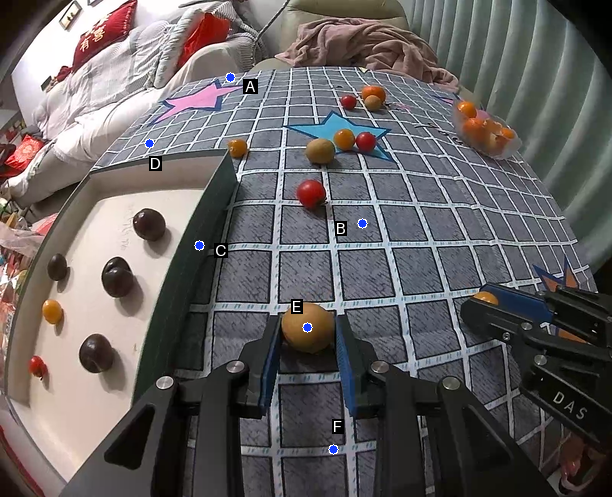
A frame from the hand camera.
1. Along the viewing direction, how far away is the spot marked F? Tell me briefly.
95 mm from the camera.
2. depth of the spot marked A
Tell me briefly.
Looks like 422 mm.
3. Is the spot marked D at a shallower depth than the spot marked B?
No.
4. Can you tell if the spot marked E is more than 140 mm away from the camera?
No.
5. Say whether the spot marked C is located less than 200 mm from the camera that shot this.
Yes.
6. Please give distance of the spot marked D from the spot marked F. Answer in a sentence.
The distance is about 407 mm.
